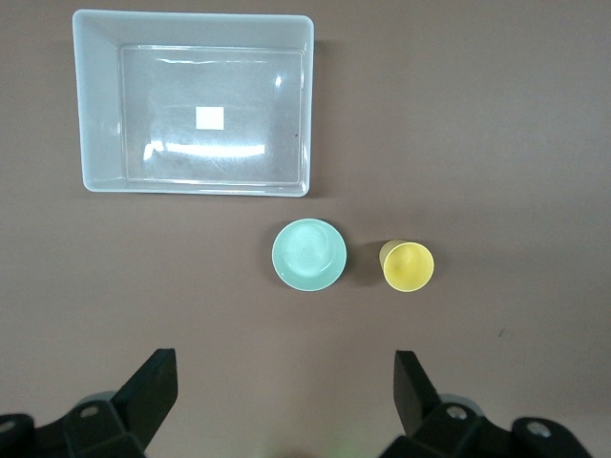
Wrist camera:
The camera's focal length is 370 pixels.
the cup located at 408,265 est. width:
8.3 centimetres.
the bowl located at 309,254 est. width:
12.5 centimetres.
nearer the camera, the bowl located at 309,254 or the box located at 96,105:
The box.
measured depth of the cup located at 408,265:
61.6 centimetres.
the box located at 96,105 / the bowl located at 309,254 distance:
39.7 centimetres.
